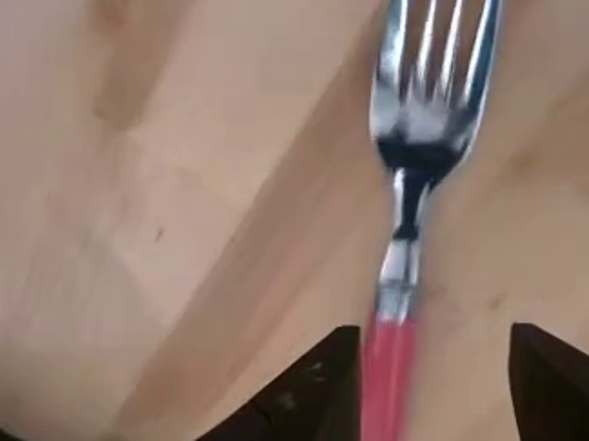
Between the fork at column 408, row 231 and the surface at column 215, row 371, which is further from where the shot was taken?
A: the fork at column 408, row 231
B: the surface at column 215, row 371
B: the surface at column 215, row 371
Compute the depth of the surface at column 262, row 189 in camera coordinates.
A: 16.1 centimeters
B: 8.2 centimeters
A: 16.1 centimeters
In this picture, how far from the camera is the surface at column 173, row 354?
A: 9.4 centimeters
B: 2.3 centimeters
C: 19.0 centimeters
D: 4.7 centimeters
C: 19.0 centimeters
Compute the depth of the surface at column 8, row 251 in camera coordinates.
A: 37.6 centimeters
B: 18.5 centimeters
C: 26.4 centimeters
B: 18.5 centimeters
